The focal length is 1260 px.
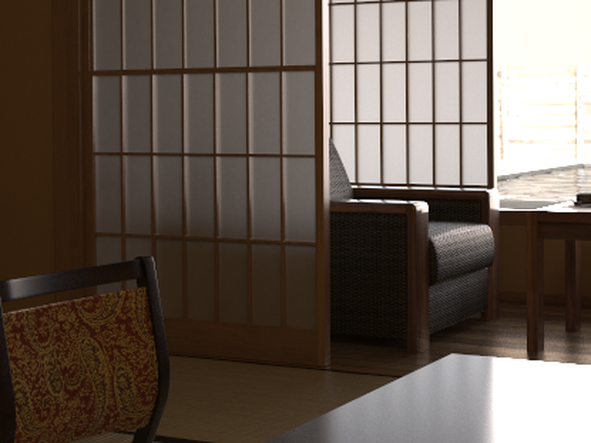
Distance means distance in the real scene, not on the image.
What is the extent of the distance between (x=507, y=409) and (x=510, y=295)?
3595mm

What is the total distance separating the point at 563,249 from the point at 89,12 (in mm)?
2322

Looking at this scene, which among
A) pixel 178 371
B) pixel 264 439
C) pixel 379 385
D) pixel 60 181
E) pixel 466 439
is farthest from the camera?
pixel 60 181

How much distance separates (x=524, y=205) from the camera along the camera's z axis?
6.26 m

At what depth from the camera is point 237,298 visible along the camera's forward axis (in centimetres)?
745

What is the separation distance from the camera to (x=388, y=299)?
14.7ft

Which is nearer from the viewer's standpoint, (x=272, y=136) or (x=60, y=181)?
(x=60, y=181)

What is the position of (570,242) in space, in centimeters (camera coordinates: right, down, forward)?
(106, 8, 485)

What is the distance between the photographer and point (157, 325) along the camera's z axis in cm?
274

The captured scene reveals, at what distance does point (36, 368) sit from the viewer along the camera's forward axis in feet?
8.09

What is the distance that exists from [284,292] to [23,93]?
4.28 feet

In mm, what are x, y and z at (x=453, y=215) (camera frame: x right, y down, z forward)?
(646, -24, 5151)

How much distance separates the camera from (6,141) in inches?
190

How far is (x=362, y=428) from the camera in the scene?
202cm

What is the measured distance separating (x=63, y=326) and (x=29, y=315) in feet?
0.34

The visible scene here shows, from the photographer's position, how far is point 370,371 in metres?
4.19

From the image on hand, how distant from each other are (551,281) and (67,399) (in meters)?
3.42

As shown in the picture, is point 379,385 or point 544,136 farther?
point 544,136

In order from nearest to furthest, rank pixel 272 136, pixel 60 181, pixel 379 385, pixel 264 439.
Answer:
1. pixel 264 439
2. pixel 379 385
3. pixel 60 181
4. pixel 272 136

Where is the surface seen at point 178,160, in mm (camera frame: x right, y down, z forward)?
(-719, -380, 7810)

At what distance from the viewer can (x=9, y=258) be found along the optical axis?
16.0 ft

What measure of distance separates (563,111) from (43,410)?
32.1 feet

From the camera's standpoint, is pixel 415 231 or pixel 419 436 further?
pixel 415 231
